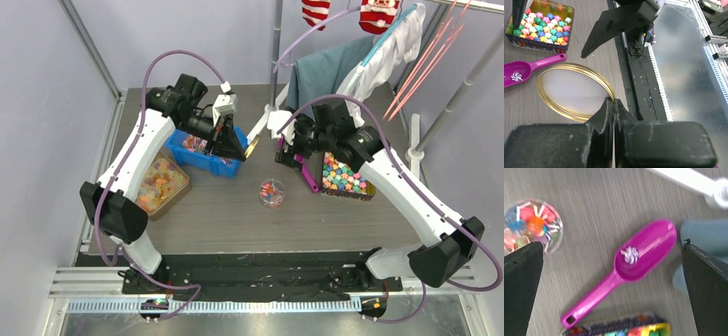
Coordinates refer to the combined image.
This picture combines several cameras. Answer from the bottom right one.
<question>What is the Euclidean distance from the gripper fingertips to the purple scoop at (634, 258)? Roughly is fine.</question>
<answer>28 centimeters</answer>
